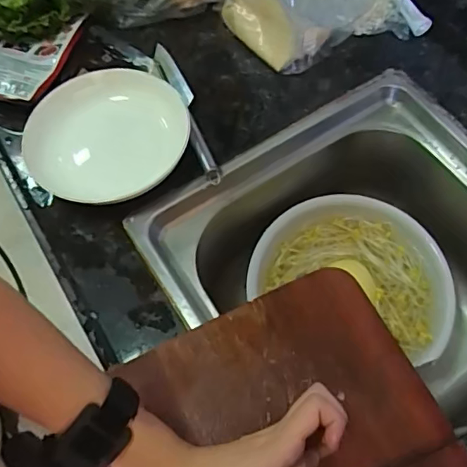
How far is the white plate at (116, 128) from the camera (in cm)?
54.8
